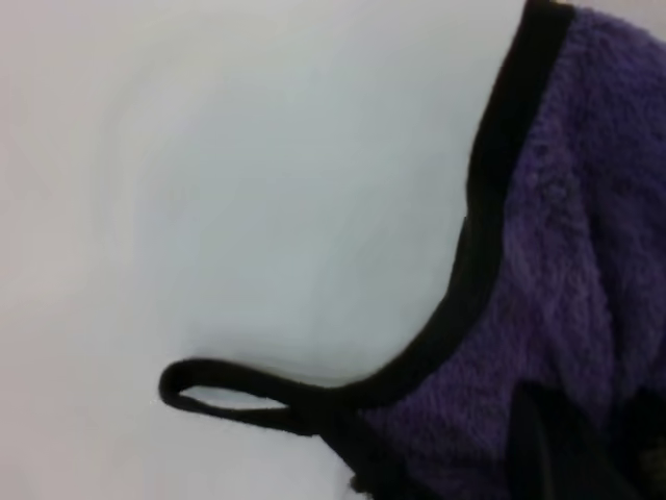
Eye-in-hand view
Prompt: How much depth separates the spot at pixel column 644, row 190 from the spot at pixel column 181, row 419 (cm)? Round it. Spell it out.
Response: five centimetres

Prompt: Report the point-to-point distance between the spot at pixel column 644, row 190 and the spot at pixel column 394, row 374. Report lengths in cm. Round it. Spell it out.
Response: six centimetres

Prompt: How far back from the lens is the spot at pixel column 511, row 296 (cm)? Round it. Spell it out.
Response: thirteen centimetres

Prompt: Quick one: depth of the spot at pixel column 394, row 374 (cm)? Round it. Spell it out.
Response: fourteen centimetres

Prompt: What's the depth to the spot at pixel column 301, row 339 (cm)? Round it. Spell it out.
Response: fifteen centimetres

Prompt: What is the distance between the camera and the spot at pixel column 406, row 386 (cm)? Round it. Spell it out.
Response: fourteen centimetres

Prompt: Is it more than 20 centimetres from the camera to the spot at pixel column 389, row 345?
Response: no

